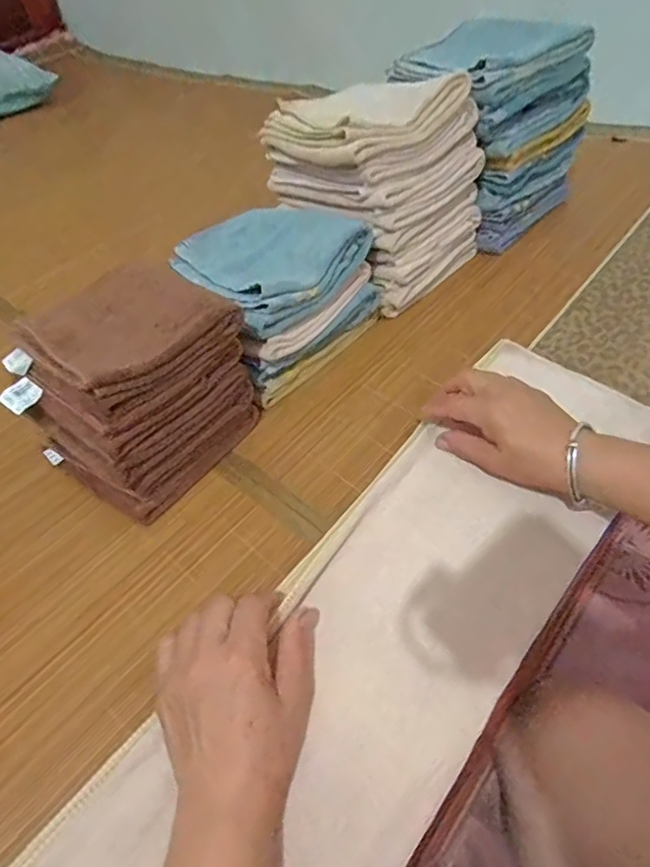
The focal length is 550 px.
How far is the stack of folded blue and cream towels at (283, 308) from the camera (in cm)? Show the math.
Edges: (171, 259), (379, 304)
Actual size ≈ 22.5 cm
Apparent size = √((379 − 171)² + (304 − 259)²) = 213 px
Depth = focal length × actual size ÷ apparent size = 550 × 22.5 ÷ 213 = 58.1 cm
